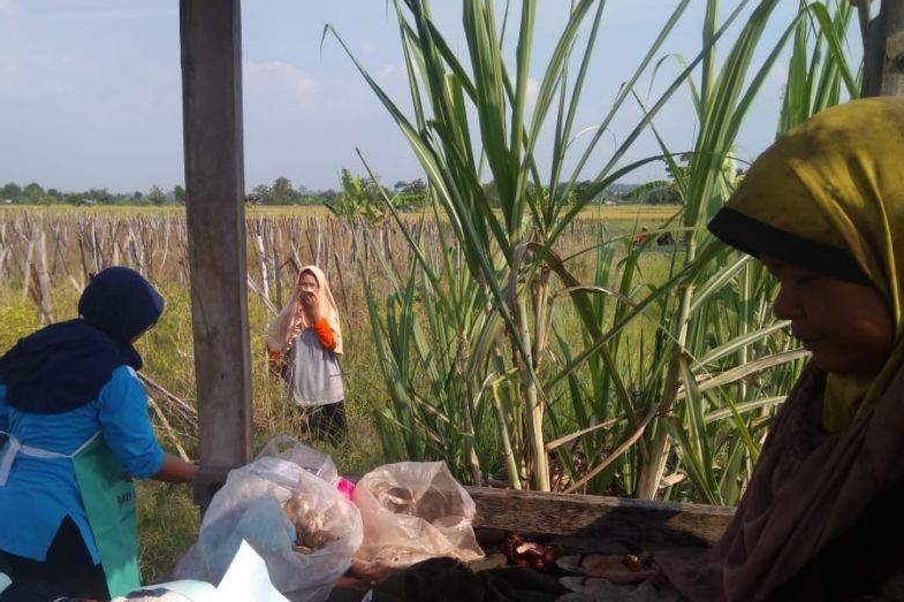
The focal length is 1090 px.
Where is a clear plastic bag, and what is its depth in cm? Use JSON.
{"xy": [280, 524], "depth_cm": 213.7}
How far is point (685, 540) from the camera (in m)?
2.164
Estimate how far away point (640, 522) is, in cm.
218.7
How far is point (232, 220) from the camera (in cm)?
218.5
